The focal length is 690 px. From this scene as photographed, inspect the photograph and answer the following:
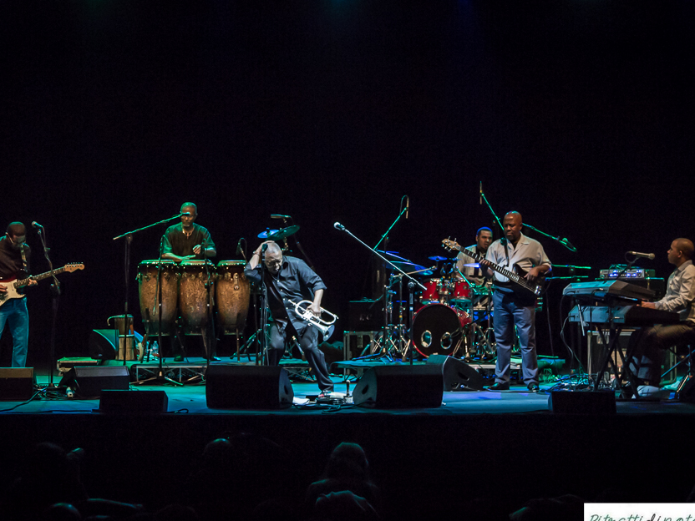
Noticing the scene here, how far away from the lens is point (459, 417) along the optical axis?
205 inches

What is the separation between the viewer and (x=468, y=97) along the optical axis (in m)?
12.0

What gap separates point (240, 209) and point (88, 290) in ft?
9.62

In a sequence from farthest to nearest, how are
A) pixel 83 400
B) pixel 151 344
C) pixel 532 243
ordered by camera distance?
pixel 151 344, pixel 532 243, pixel 83 400

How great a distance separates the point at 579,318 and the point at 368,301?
3.18m

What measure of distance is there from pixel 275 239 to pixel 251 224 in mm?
3784

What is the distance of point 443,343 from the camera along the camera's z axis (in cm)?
986

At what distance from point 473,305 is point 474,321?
28cm

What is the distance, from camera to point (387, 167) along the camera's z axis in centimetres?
1190

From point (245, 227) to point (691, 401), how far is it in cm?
746

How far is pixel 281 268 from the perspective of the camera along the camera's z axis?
27.1 feet

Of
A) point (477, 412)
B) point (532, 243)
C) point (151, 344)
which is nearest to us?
point (477, 412)

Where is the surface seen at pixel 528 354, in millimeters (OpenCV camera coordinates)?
(2239, 1164, 8562)

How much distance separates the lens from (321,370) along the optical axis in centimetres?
791

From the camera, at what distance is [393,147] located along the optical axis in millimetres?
11909

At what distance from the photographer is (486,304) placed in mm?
10403

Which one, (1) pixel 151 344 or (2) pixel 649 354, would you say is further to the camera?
(1) pixel 151 344

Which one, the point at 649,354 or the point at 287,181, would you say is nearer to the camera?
the point at 649,354

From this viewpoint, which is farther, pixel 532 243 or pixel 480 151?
pixel 480 151

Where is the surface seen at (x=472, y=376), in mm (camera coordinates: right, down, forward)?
(1512, 1402, 8352)

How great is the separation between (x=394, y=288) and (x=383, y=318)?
1156 millimetres

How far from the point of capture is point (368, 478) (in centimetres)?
498

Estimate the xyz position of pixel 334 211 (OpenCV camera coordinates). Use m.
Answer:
(-0.22, -0.85, 11.88)
